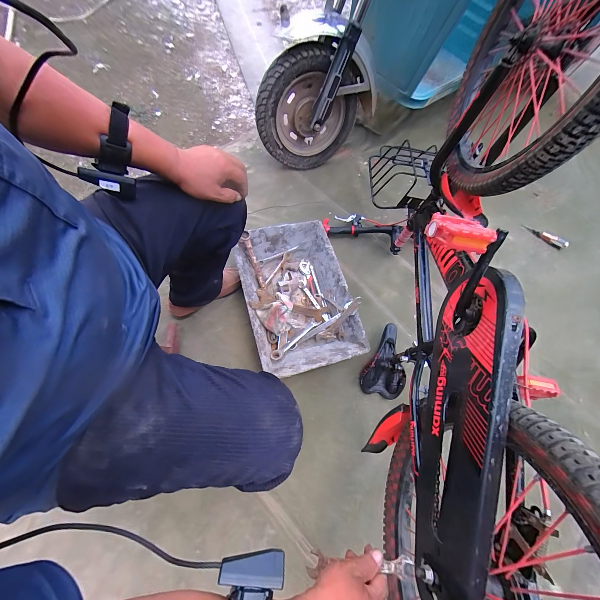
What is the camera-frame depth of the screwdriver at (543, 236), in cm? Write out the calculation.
Edges: (523, 226), (567, 247)
Actual span across the line of sight ≈ 21.2 cm
Span in the image = sqrt((567 - 523)^2 + (247 - 226)^2) = 49 px
Focal length ≈ 260 px
Depth = focal length * actual span / span in the image = 260 * 21.2 / 49 = 112.5 cm
